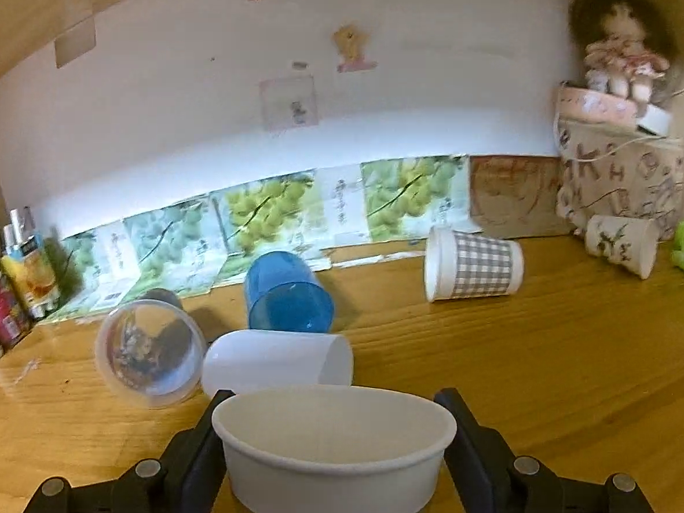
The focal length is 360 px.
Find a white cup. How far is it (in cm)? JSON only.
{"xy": [278, 359], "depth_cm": 20.8}
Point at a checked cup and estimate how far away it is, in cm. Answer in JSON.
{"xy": [472, 265], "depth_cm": 29.5}
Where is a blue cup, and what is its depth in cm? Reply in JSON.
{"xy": [288, 299], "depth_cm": 28.3}
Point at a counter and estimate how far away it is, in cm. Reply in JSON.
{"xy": [565, 385], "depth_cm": 21.7}
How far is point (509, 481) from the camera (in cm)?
7.1
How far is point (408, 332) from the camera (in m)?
0.300
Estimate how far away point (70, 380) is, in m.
0.297
